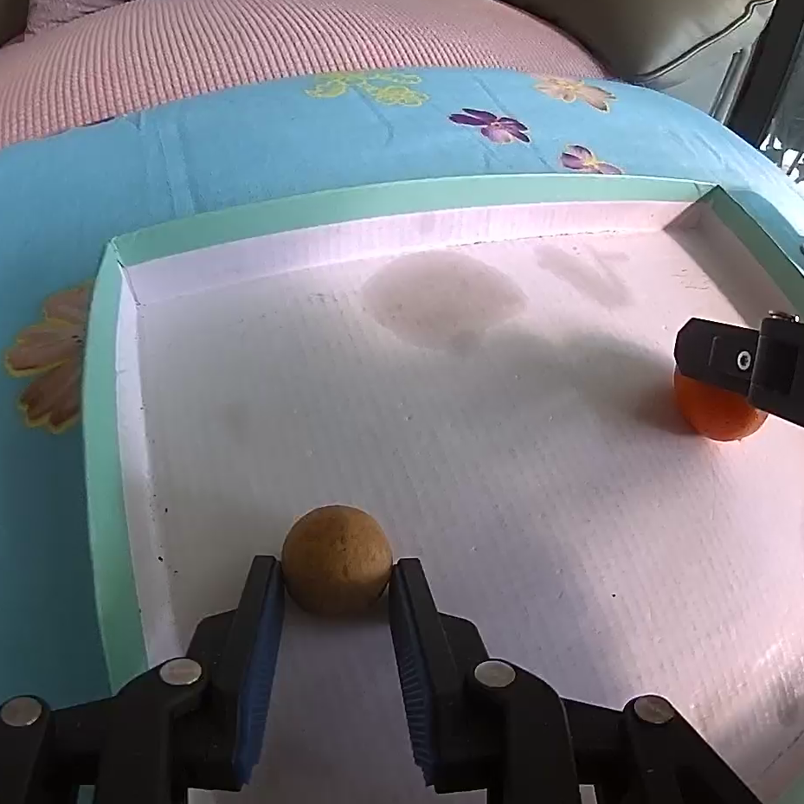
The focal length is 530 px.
**would the round brown fruit at column 337, row 558 be more than 0.5 inches across
Write 1 for yes and 0 for no.**
1

**i need the depth for the round brown fruit at column 337, row 558
A rough figure will do.**
~4 inches

